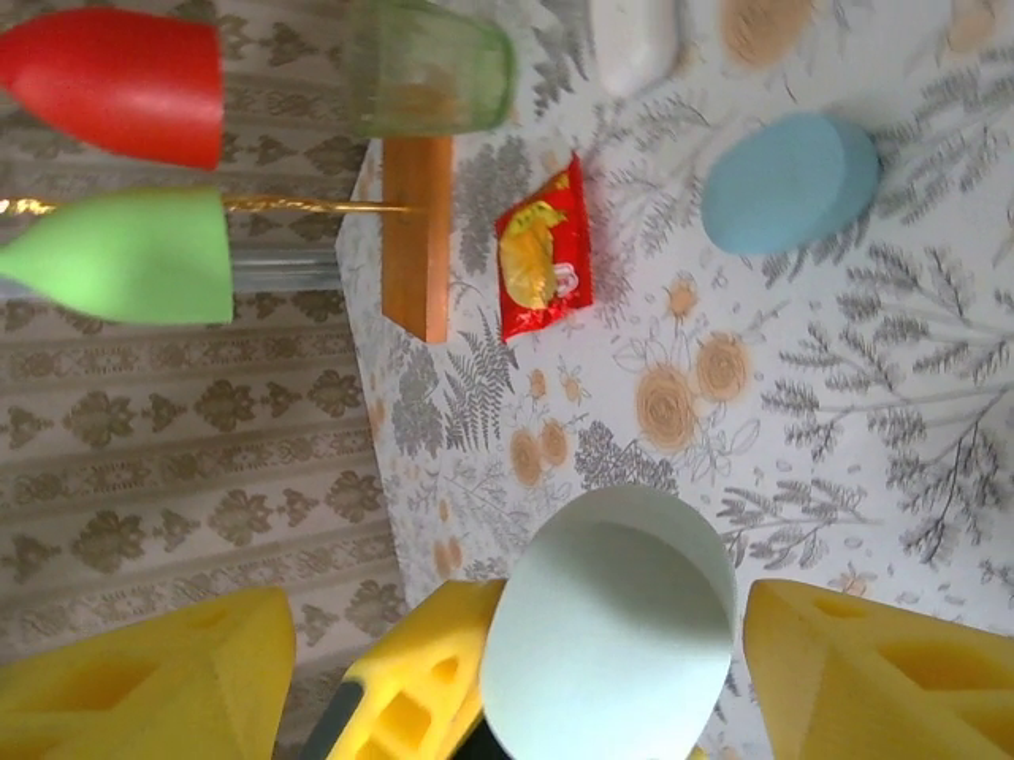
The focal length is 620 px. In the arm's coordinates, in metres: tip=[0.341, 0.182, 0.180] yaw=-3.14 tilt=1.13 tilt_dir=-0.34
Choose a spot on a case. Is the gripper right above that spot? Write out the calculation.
Case: pixel (610, 634)
Spot straight below the gripper: (589, 596)
Gap right in the picture ~ 0.002 m
Gap up in the picture ~ -0.006 m
Picture right, in the arm's axes = (cos(yaw), sin(yaw)) = (cos(-3.14), sin(-3.14)) = (-1.000, -0.002)
Picture up, in the arm's axes = (-sin(yaw), cos(yaw)) = (0.002, -1.000)
Move = gap right * picture right + gap up * picture up = 0.002 * (-1.000, -0.002) + (-0.006) * (0.002, -1.000) = (-0.002, 0.006) m
Target = tip + move = (0.341, 0.182) + (-0.002, 0.006) = (0.339, 0.188) m
Length of the move = sqrt((-0.002)**2 + 0.006**2) = 0.006 m
Lined up (within 0.02 m)? 0.006 < 0.02, so yes
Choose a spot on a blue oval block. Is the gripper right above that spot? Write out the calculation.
Blue oval block: pixel (792, 182)
Spot straight below the gripper: (589, 596)
Gap right in the picture ~ -0.065 m, ignoring height (the point only appears right of the landing spot because of the viewpoint)
Gap up in the picture ~ 0.084 m
Picture right, in the arm's axes = (cos(yaw), sin(yaw)) = (cos(-3.14), sin(-3.14)) = (-1.000, -0.002)
Picture up, in the arm's axes = (-sin(yaw), cos(yaw)) = (0.002, -1.000)
Move = gap right * picture right + gap up * picture up = -0.065 * (-1.000, -0.002) + 0.084 * (0.002, -1.000) = (0.065, -0.084) m
Target = tip + move = (0.341, 0.182) + (0.065, -0.084) = (0.406, 0.098) m
Length of the move = sqrt(0.065**2 + (-0.084)**2) = 0.106 m
Lined up (within 0.02 m)? 0.106 >= 0.02, so no
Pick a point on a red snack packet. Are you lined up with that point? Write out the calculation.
Red snack packet: pixel (542, 254)
Spot straight below the gripper: (589, 596)
Gap right in the picture ~ -0.238 m
Gap up in the picture ~ 0.073 m
Picture right, in the arm's axes = (cos(yaw), sin(yaw)) = (cos(-3.14), sin(-3.14)) = (-1.000, -0.002)
Picture up, in the arm's axes = (-sin(yaw), cos(yaw)) = (0.002, -1.000)
Move = gap right * picture right + gap up * picture up = -0.238 * (-1.000, -0.002) + 0.073 * (0.002, -1.000) = (0.238, -0.073) m
Target = tip + move = (0.341, 0.182) + (0.238, -0.073) = (0.579, 0.109) m
Length of the move = sqrt(0.238**2 + (-0.073)**2) = 0.249 m
Lined up (within 0.02 m)? 0.249 >= 0.02, so no
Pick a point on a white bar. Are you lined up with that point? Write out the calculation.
White bar: pixel (634, 40)
Spot straight below the gripper: (589, 596)
Gap right in the picture ~ -0.148 m, ignoring height (the point only appears right of the landing spot because of the viewpoint)
Gap up in the picture ~ 0.158 m
Picture right, in the arm's axes = (cos(yaw), sin(yaw)) = (cos(-3.14), sin(-3.14)) = (-1.000, -0.002)
Picture up, in the arm's axes = (-sin(yaw), cos(yaw)) = (0.002, -1.000)
Move = gap right * picture right + gap up * picture up = -0.148 * (-1.000, -0.002) + 0.158 * (0.002, -1.000) = (0.148, -0.158) m
Target = tip + move = (0.341, 0.182) + (0.148, -0.158) = (0.489, 0.024) m
Length of the move = sqrt(0.148**2 + (-0.158)**2) = 0.216 m
Lined up (within 0.02 m)? 0.216 >= 0.02, so no
